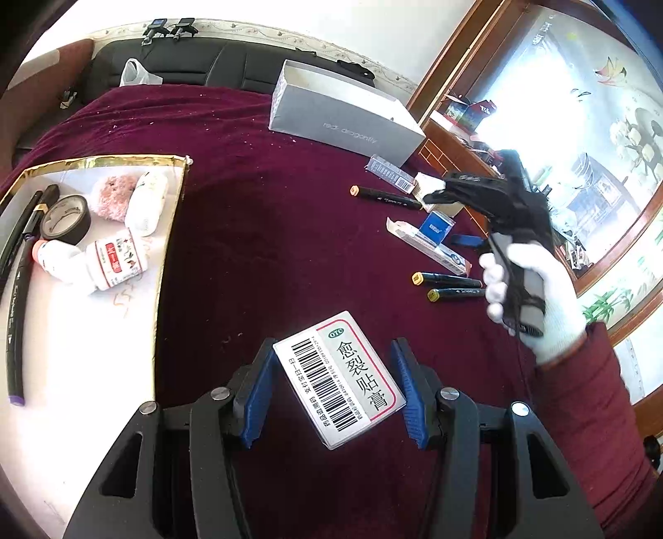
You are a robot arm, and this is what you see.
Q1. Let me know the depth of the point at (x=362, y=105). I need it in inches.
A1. approximately 19.4 inches

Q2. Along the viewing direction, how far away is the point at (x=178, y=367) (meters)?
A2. approximately 0.135 meters

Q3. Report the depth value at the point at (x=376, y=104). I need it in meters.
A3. approximately 0.496 meters

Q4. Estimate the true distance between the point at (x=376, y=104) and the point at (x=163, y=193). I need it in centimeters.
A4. approximately 53.6 centimeters

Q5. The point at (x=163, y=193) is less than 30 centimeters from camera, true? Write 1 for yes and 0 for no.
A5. 1

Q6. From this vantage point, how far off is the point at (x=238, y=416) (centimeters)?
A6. approximately 6.8 centimeters

